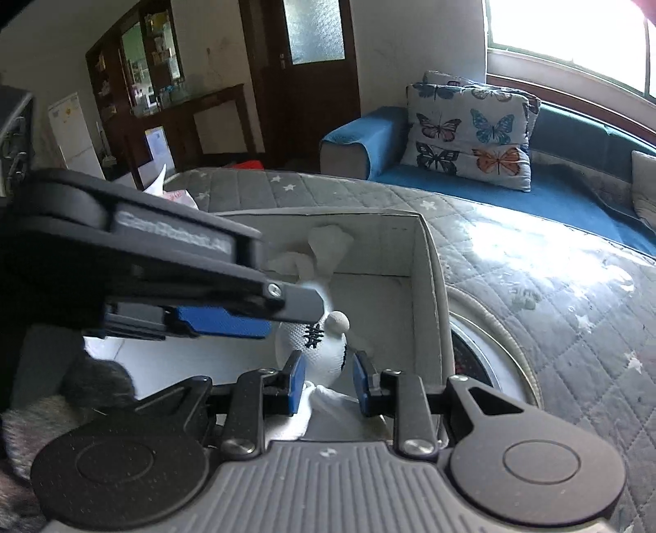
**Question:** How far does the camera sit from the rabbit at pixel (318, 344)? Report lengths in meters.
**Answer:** 0.179 m.

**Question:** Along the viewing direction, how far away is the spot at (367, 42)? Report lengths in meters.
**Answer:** 1.365 m.

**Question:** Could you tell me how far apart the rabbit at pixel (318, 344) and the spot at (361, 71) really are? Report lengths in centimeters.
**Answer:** 188.9 cm.

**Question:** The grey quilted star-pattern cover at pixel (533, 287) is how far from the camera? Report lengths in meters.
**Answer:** 0.256 m.

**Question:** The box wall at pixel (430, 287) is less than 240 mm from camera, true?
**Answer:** Yes.

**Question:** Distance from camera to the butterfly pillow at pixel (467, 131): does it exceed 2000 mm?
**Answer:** No.

